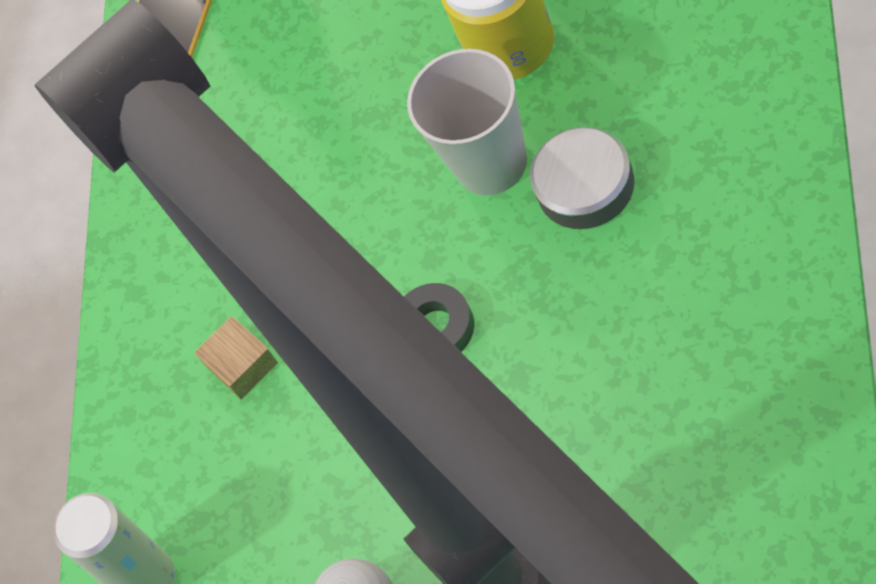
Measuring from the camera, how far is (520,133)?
69.31 inches

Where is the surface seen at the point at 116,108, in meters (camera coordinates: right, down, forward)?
(-0.163, -0.093, 1.058)

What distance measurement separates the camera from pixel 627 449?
166.9 centimetres

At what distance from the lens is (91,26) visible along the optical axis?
9.809 ft

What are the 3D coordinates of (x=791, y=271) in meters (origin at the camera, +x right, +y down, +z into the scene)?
(0.288, -0.017, 1.702)

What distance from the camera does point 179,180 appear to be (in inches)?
41.05

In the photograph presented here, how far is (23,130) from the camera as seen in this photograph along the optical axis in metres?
2.937

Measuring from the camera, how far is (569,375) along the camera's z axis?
171.0 centimetres

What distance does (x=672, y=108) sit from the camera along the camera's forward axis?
179.8cm

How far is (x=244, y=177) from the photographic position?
40.66 inches

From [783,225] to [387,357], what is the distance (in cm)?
80.3

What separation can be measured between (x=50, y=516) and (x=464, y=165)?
1.112 m

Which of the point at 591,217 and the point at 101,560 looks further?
the point at 591,217

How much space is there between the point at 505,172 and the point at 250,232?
0.769m

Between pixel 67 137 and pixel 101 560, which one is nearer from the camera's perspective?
pixel 101 560

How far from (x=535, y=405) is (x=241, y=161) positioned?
708mm

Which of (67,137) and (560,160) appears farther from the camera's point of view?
(67,137)
